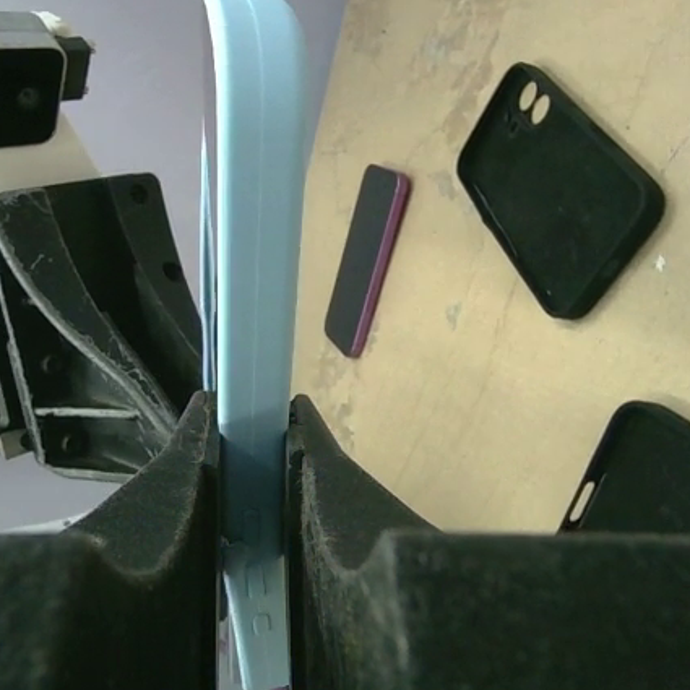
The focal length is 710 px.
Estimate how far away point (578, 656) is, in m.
0.031
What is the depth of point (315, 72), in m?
0.737
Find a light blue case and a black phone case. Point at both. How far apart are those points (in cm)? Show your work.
Light blue case: pixel (257, 138), depth: about 9.4 cm
Black phone case: pixel (567, 198), depth: about 34.7 cm
Gap across the image: about 15.7 cm
Depth gap = 34.7 - 9.4 = 25.3 cm
Distance = sqrt(gap across the image^2 + depth gap^2) = sqrt(15.7^2 + 25.3^2) = 29.8 cm
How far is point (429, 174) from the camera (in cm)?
49.0
